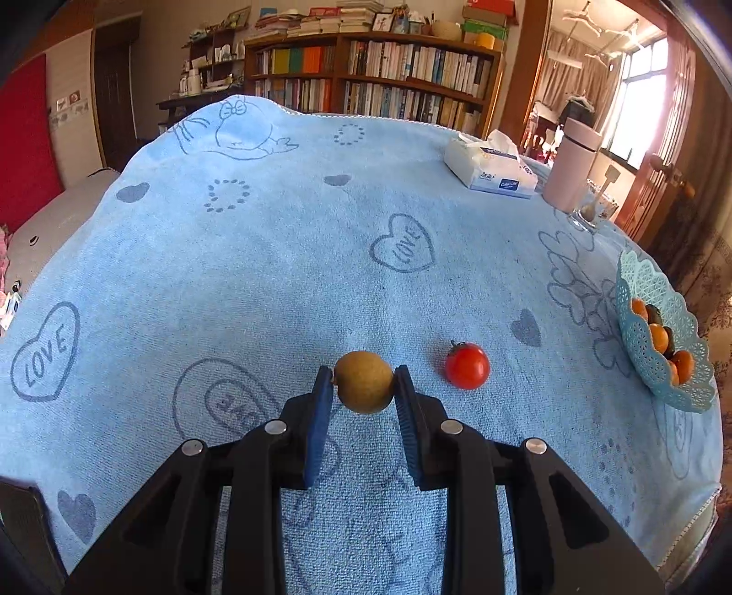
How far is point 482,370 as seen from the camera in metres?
0.15

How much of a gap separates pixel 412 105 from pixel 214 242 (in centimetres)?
137.7

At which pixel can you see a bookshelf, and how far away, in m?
[375, 78], 1.114 m

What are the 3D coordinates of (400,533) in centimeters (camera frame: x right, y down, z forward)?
(1.7, 10.9, 9.8)

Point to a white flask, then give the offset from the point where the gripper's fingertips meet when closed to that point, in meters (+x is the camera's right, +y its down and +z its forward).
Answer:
(572,170), offset (0.333, -0.245, 0.190)

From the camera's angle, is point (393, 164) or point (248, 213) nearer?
point (248, 213)

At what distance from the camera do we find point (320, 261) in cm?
21.5

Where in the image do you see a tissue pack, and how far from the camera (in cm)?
(492,172), 32.4 cm

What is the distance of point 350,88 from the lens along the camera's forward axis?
48.54 inches

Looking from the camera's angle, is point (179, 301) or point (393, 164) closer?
point (179, 301)

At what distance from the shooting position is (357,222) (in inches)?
9.92

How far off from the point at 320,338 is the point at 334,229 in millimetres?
111

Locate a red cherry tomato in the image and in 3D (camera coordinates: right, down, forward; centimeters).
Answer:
(466,365), at (5.8, 3.5, 14.7)

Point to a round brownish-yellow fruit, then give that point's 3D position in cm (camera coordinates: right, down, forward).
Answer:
(363, 382), at (0.0, 3.4, 11.4)

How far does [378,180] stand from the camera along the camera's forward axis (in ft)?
1.03

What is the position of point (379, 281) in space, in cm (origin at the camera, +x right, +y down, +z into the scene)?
(1.2, -1.5, 20.7)

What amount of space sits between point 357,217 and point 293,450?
0.22m

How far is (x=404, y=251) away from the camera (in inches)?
9.33

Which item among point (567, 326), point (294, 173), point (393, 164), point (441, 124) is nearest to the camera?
point (567, 326)

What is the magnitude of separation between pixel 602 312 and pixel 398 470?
0.27 meters

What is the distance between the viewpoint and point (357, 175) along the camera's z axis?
31.5 centimetres

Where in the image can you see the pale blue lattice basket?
[640,334]

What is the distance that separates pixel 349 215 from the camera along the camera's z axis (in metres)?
0.26
